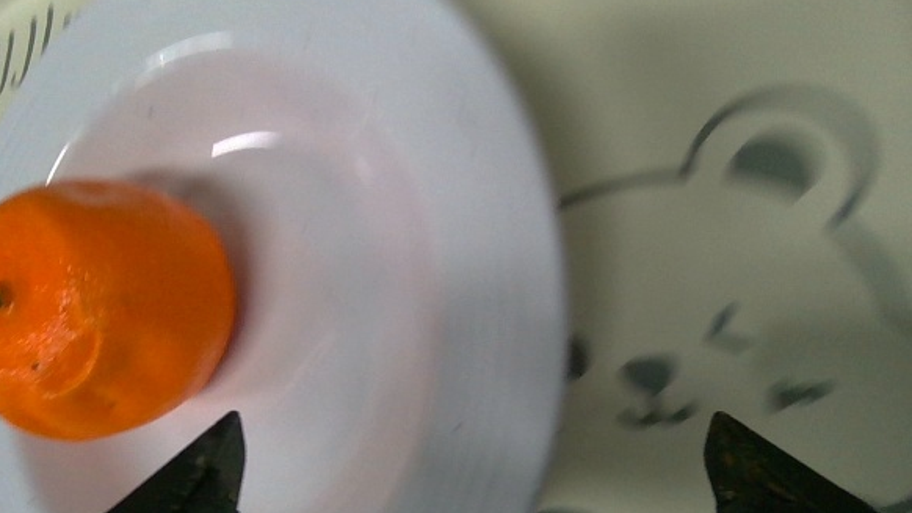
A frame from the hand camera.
Taken left-right from the claw, the orange is located 0.085 meters left.
The left-right offset of the plate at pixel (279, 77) with respect to the end effector is 0.049 meters left.
In the gripper frame, the vertical correction needed to align with the plate is 0.029 meters up.
Along the camera's viewing axis, the plate is 0.195 meters out.
